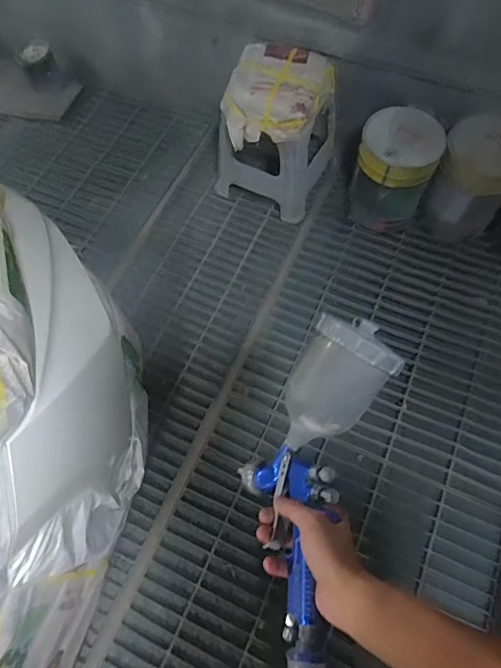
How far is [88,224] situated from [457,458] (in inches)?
59.55

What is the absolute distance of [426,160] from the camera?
143.7 centimetres

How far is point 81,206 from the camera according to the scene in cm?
180.6

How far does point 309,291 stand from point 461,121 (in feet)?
2.301

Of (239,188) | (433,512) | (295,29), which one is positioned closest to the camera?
(433,512)

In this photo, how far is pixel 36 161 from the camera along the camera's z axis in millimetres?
1884

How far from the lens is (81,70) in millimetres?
2030

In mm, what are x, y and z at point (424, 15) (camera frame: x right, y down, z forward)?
(497, -908, 1312)

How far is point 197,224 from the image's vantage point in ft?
5.586

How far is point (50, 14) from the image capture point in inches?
73.88

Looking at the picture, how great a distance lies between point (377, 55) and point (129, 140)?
1.036m

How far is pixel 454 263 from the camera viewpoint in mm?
1625

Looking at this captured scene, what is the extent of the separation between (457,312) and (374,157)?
0.599 m

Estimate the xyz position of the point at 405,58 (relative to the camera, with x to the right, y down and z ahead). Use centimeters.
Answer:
(48.1, -85.2, 142.6)

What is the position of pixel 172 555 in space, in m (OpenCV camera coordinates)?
(-0.221, 0.627, 1.306)

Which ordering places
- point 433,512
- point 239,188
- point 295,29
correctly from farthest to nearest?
1. point 239,188
2. point 295,29
3. point 433,512

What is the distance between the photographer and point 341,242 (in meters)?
1.665

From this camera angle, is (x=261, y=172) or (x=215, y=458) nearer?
(x=215, y=458)

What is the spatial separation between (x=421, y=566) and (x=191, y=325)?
0.984 m

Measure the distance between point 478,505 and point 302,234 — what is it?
1032mm

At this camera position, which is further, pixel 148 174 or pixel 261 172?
pixel 148 174

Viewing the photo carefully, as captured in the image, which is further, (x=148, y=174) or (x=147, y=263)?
(x=148, y=174)

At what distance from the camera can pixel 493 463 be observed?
136.6 centimetres
